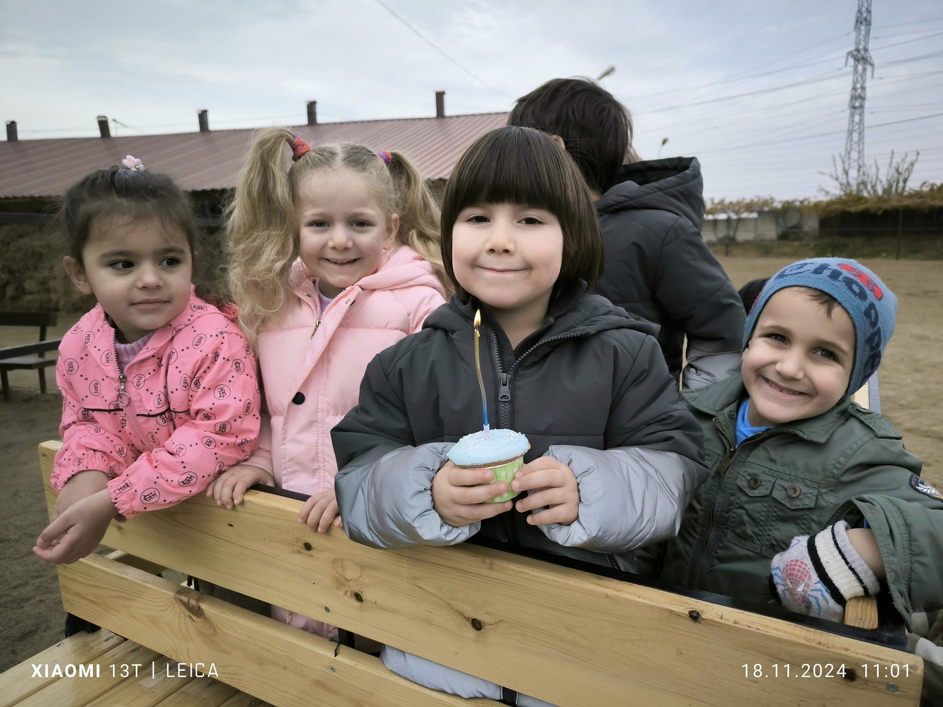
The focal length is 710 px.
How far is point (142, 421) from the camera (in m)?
1.13
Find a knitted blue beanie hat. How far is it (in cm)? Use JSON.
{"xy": [851, 299], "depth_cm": 92.9}
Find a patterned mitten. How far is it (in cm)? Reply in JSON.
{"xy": [821, 574], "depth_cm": 77.6}
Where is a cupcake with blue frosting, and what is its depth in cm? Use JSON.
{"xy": [492, 455], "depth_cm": 68.4}
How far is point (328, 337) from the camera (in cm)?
112.5
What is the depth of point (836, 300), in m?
0.94
